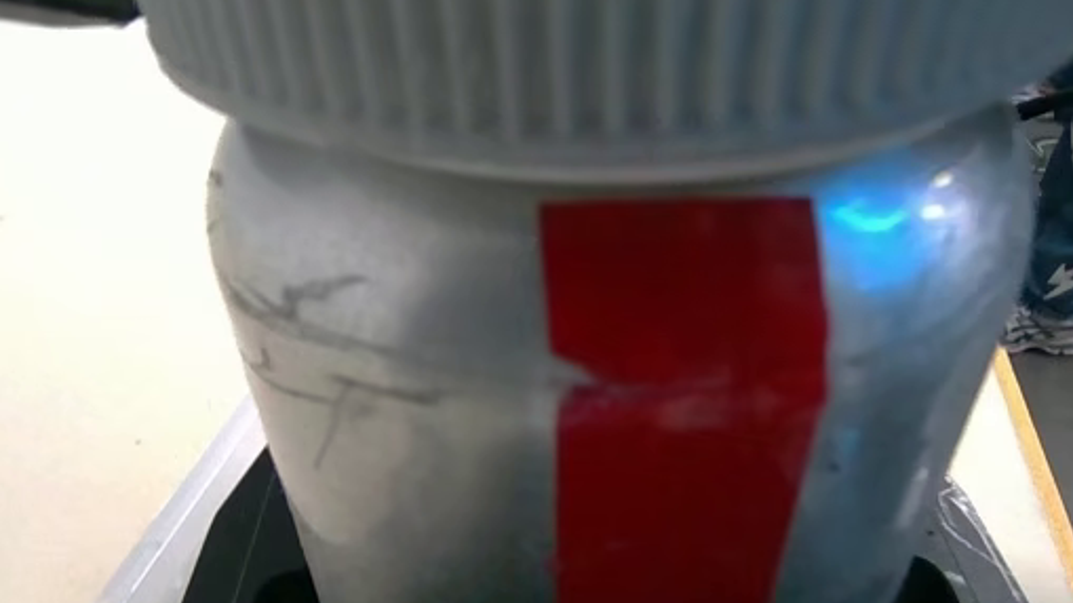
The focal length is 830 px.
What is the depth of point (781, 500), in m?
0.059
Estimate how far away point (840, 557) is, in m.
0.065
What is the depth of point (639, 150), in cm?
5.0
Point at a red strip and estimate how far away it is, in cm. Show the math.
Pixel: (686, 304)
Edge pixels: (560, 435), (815, 428)
Size in pixels = sqrt((815 - 560)**2 + (435 - 428)**2) = 255 px
Actual size ~ 1.7 cm
Depth = focal length * actual size / size in pixels = 830 * 1.7 / 255 = 5.5 cm
